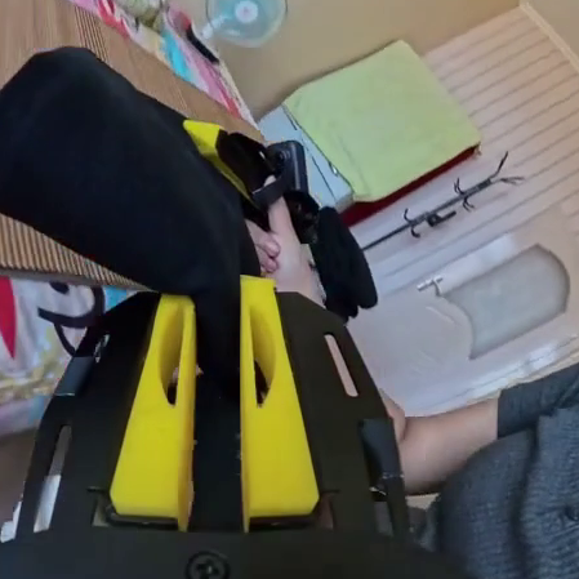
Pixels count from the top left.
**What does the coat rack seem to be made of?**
Metal

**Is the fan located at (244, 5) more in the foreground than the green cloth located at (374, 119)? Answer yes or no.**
Yes.

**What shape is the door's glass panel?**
Rectangular with curved ends

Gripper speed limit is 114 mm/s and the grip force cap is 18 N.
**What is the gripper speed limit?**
114 mm/s

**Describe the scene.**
A gripper with yellow fingers holds black fabric beside a surface with brown stripes, and a person's hand and arm are close by. The tilted view also shows a light green cloth draped over something, a dark coat rack, a pale door with a glass panel and a small fan.

